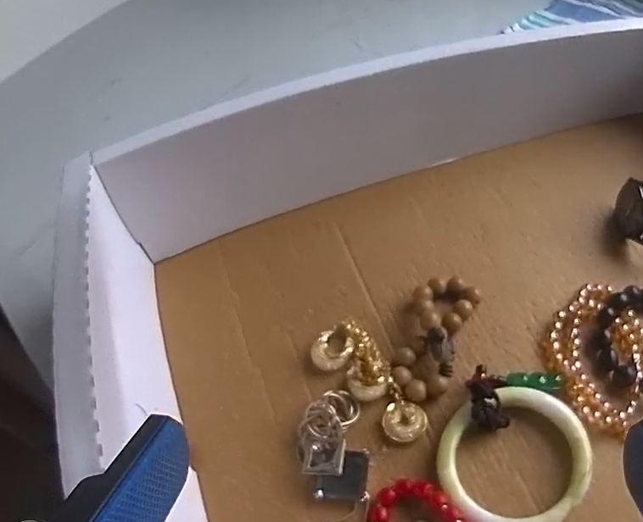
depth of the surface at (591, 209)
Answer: about 0.325m
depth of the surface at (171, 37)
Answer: about 0.586m
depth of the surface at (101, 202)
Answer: about 0.277m
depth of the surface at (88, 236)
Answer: about 0.240m
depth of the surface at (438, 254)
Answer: about 0.320m
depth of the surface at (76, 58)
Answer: about 0.611m
